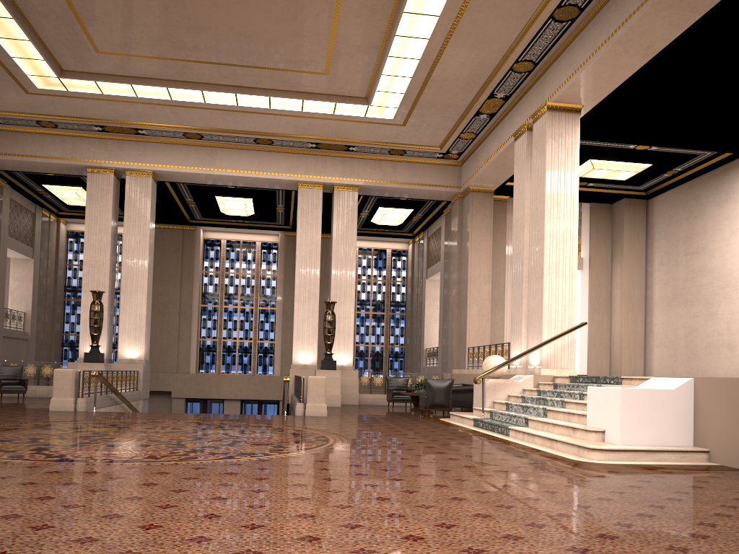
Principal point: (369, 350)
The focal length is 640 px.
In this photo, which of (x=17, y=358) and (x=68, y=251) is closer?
(x=17, y=358)

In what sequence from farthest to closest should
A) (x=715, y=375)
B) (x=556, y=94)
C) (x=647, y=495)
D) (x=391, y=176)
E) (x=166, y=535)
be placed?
(x=391, y=176) > (x=715, y=375) > (x=556, y=94) > (x=647, y=495) > (x=166, y=535)

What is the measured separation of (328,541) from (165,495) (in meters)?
1.63

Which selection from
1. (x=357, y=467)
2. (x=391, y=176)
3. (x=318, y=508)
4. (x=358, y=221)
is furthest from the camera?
(x=358, y=221)

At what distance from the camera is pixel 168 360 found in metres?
24.1

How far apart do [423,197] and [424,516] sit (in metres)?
16.6

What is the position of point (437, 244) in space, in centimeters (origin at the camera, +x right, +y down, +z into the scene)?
(239, -371, 2229)

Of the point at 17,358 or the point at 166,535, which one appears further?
the point at 17,358

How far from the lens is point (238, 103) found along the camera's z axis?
15337 millimetres

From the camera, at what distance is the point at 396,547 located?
3.28m

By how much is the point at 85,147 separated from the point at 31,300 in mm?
6902

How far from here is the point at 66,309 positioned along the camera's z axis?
79.7 feet

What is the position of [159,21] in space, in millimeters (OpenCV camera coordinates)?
(-3966, -6220, 12027)

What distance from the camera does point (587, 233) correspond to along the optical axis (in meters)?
19.5

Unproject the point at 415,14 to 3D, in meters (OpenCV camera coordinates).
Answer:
(0.82, -5.98, 11.33)

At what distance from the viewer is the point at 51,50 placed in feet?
43.6

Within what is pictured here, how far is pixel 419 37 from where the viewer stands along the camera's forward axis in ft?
39.7

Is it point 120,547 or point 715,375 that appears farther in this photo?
point 715,375

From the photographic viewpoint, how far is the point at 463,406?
14.9 m

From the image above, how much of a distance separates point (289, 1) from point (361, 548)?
10857 millimetres

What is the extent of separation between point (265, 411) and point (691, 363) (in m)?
15.0

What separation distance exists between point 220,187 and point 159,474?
1578 centimetres

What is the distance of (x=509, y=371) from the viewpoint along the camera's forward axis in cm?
1402
